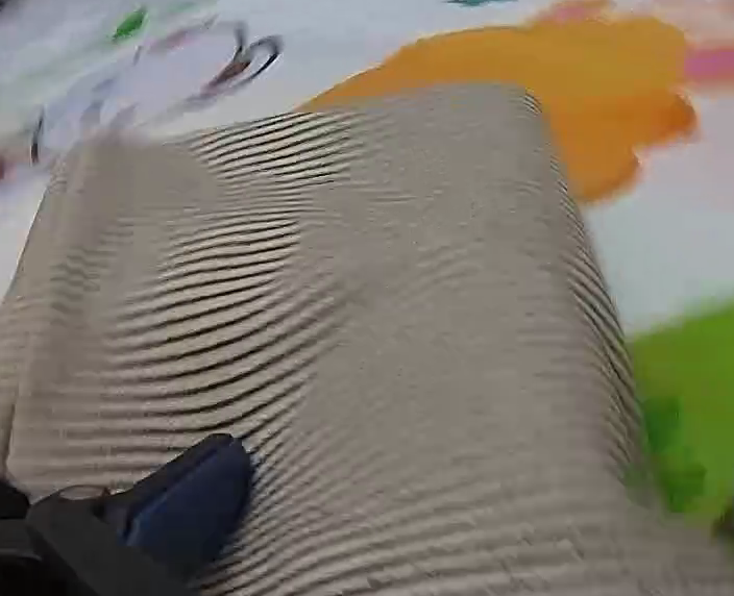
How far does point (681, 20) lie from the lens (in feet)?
1.132

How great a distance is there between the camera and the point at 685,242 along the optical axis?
0.733 feet

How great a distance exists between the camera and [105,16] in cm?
80.8

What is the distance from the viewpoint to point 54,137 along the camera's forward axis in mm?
489

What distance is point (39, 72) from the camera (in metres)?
0.671

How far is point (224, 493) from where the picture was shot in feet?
0.343

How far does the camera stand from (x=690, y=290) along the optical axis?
20.7 cm

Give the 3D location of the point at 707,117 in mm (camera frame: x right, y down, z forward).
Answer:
(129, -70, 272)

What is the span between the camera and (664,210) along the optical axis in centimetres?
23.7

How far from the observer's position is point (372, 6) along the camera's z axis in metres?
0.511

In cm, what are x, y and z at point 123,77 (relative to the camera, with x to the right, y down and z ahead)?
(-18.8, -16.2, 55.0)

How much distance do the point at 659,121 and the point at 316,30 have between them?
284mm

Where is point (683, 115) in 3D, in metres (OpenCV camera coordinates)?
(0.122, -0.071, 0.278)
